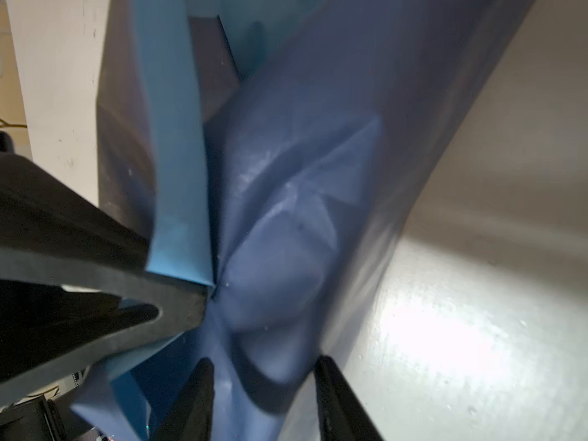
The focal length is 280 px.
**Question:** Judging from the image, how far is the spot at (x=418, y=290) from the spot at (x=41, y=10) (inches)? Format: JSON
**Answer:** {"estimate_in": 20.0}

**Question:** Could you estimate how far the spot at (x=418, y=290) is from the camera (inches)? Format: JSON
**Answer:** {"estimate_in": 5.2}

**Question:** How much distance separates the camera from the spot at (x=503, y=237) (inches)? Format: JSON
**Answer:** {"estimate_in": 4.5}

